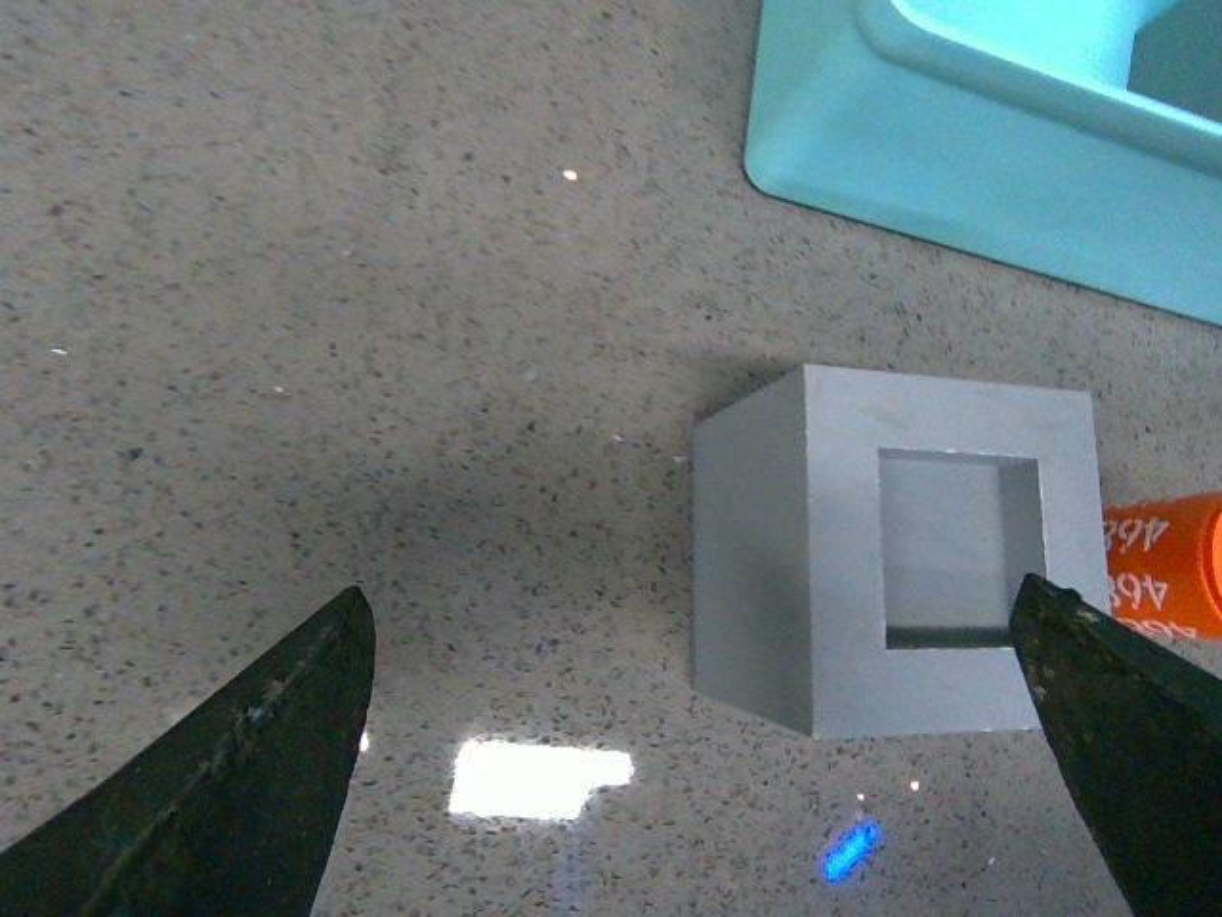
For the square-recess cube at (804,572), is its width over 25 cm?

No.

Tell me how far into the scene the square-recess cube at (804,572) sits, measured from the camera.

183 mm.

